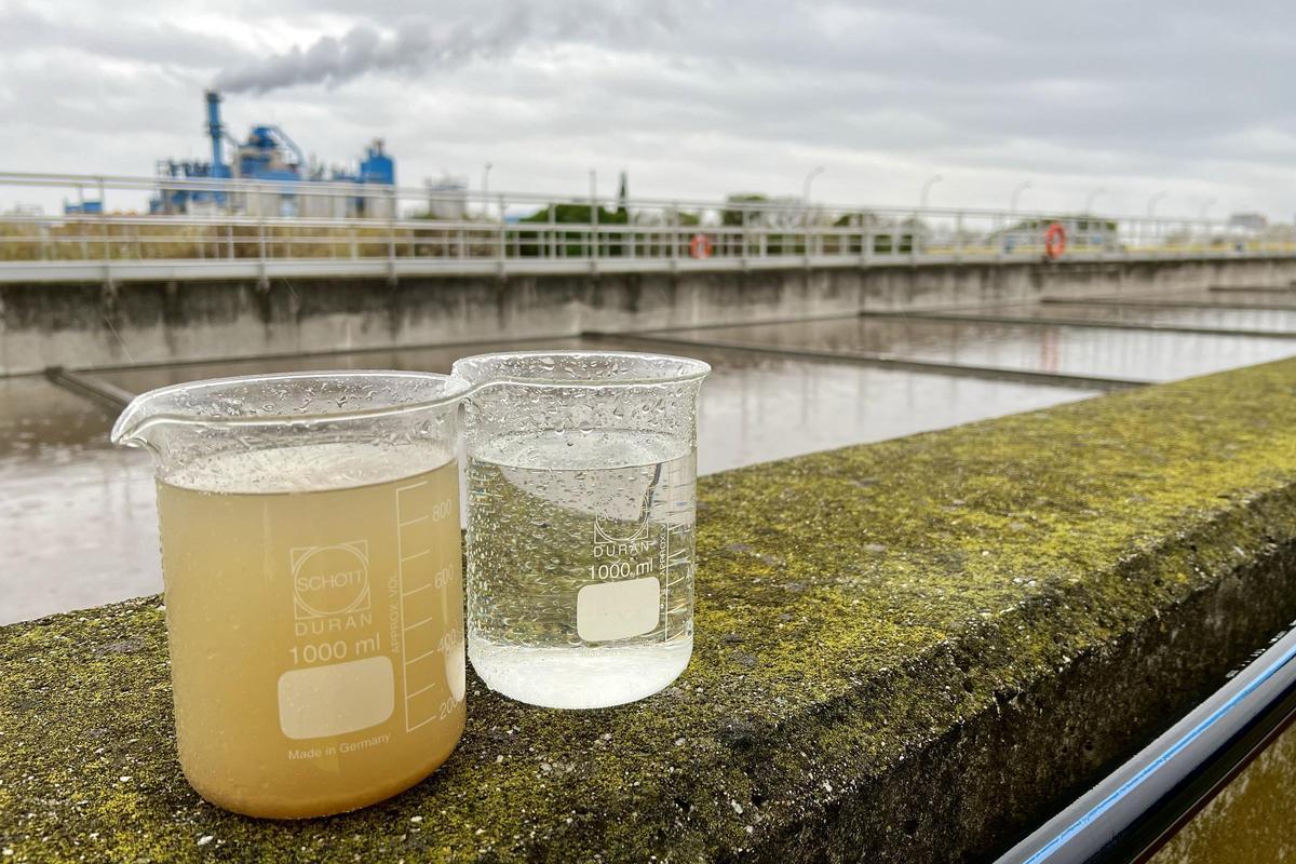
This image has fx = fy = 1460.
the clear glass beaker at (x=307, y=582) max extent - 14 cm.
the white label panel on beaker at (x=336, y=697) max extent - 4 cm.
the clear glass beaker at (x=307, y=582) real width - 10 cm.
